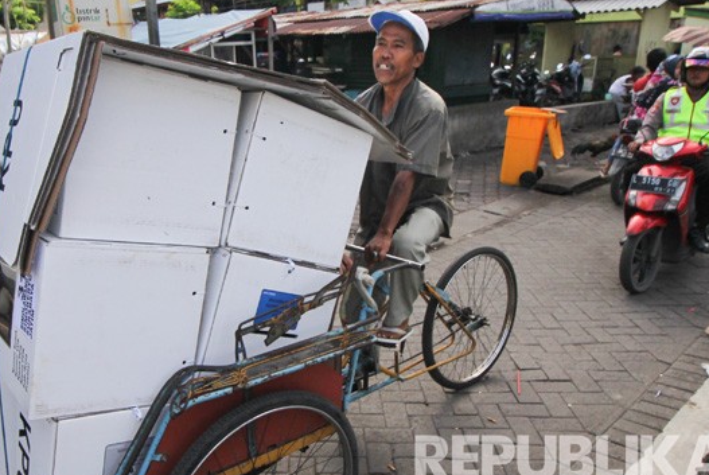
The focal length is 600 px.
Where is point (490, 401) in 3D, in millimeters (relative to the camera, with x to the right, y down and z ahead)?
(752, 921, 3386)

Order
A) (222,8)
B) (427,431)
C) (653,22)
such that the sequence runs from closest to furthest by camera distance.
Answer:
1. (427,431)
2. (653,22)
3. (222,8)

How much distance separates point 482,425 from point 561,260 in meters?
2.96

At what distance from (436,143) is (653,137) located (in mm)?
3519

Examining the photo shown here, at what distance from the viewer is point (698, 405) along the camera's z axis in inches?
128

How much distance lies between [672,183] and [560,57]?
57.6 ft

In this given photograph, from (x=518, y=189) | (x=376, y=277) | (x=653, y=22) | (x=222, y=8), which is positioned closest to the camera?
(x=376, y=277)

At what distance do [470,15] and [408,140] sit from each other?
28.0 ft

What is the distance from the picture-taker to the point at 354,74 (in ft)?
44.3

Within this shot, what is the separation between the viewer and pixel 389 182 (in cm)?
305

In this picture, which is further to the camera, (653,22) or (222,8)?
(222,8)

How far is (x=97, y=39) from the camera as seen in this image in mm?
1309

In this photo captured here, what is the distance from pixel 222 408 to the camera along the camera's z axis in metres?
1.83

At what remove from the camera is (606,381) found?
11.8 ft

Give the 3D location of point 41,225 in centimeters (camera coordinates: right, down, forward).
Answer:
(-74, -3, 136)

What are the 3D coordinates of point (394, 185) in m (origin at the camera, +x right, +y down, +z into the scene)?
(0.17, -0.23, 2.71)

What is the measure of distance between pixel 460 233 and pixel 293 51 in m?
11.8

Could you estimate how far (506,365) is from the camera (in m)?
3.80

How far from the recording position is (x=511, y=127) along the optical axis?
27.5 feet

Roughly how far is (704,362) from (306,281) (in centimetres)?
301

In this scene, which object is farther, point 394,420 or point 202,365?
point 394,420

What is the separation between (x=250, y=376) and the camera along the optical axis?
175cm

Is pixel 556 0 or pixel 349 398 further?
pixel 556 0
